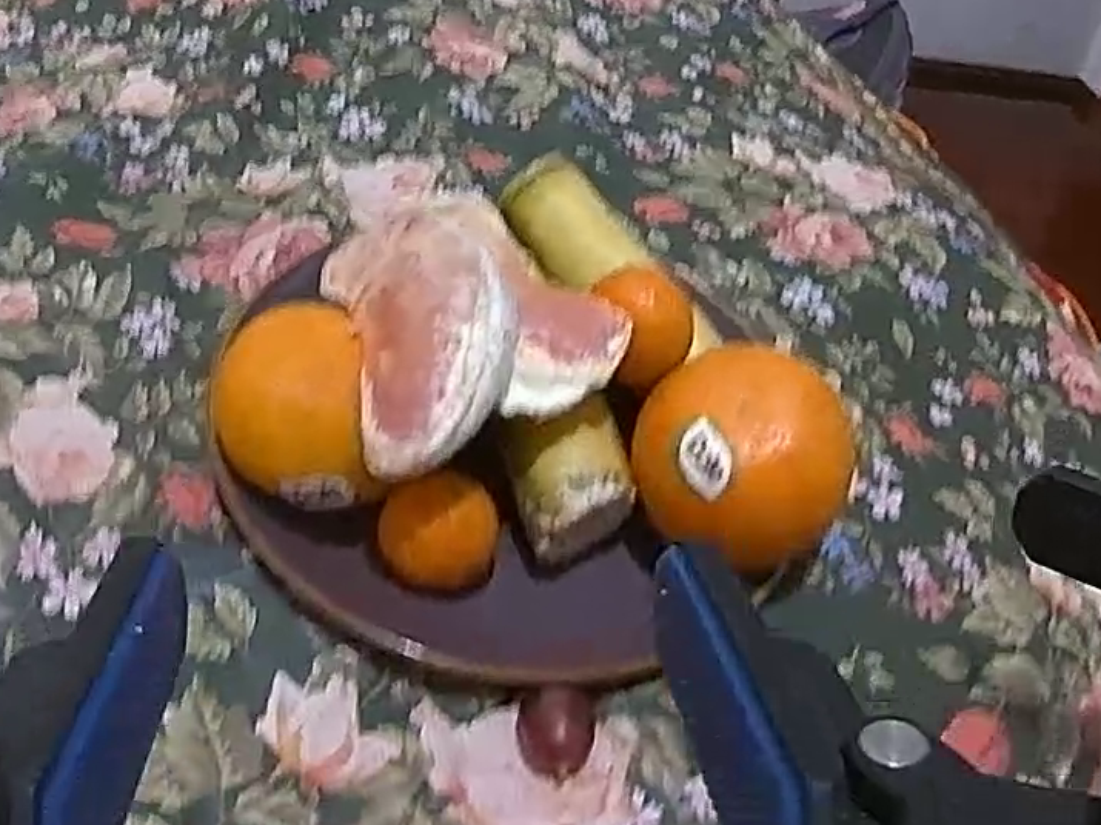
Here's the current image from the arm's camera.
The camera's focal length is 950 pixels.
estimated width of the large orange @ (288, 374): 1.6 in.
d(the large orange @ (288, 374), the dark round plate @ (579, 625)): 4.2 in.
